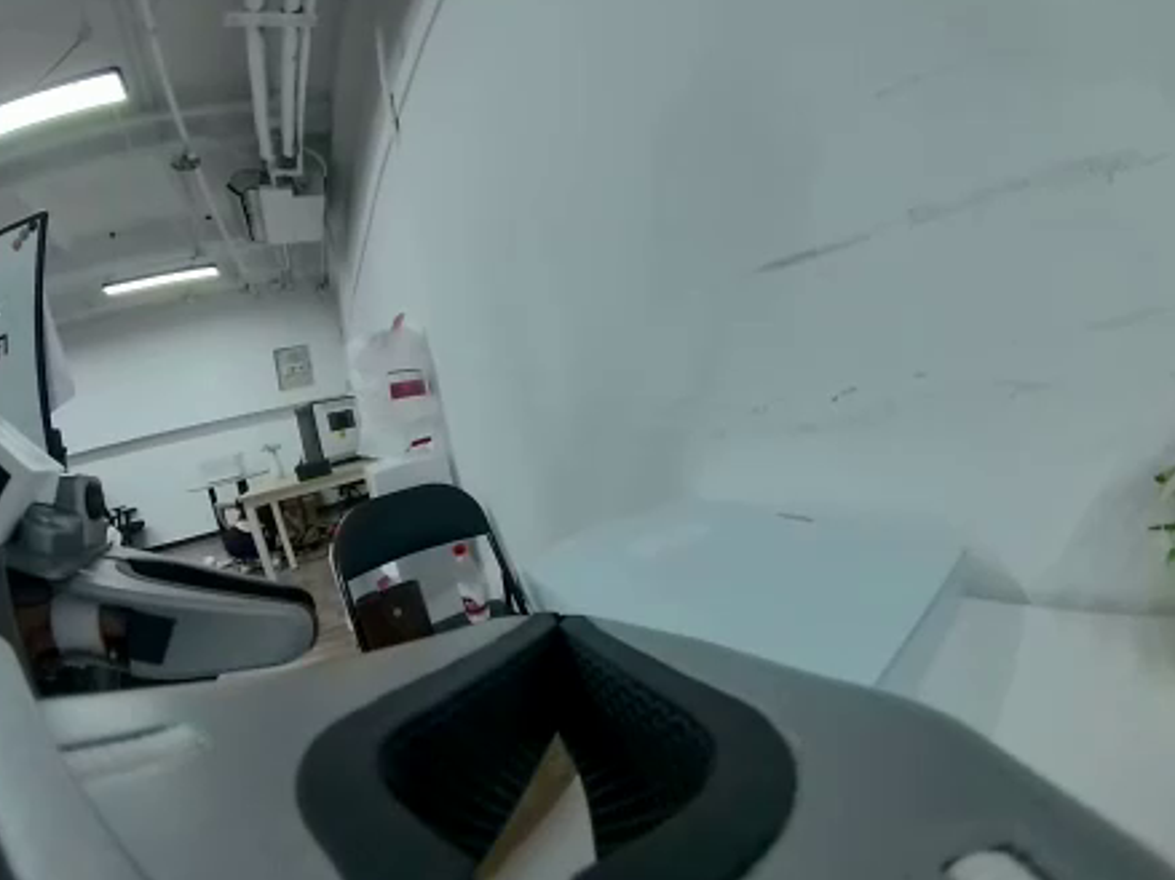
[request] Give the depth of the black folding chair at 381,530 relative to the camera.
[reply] 102.1 centimeters
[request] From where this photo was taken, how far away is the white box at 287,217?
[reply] 263.9 centimeters
